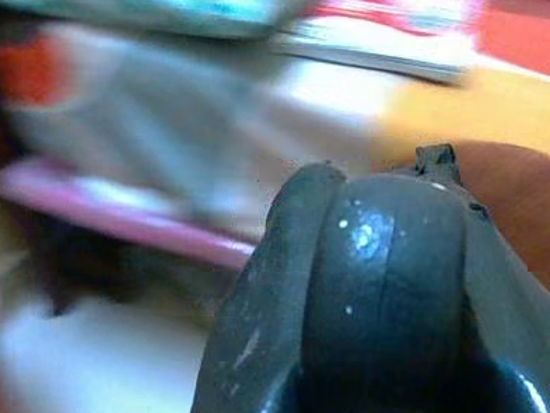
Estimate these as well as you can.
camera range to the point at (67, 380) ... 0.93 meters.
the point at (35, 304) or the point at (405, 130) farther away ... The point at (35, 304).
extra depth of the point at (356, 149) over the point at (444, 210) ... 0.50 meters.
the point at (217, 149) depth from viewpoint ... 0.65 meters.
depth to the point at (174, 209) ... 0.73 meters.
